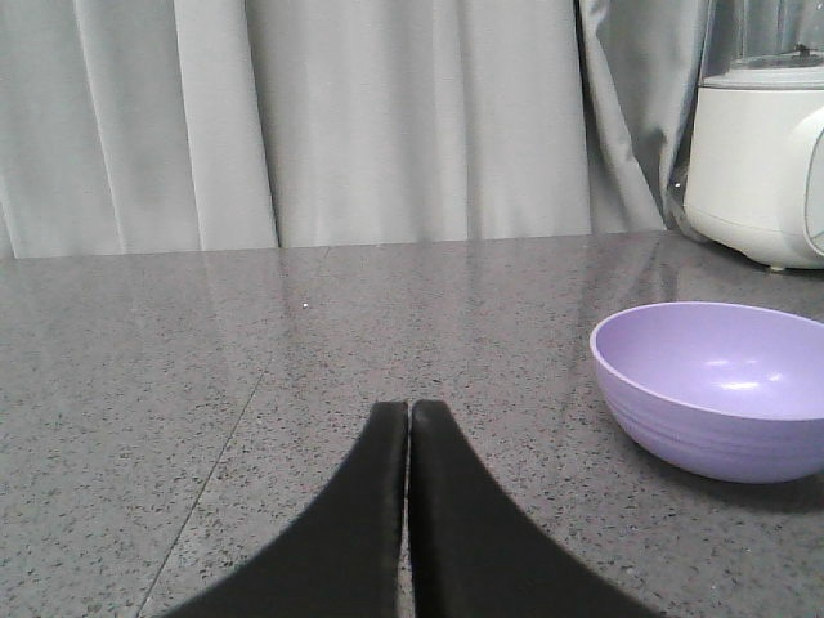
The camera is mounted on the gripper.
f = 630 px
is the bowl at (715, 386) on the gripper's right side yep
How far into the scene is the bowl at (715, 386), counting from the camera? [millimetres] 364
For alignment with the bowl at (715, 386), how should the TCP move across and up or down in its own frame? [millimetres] right 176 and down 112
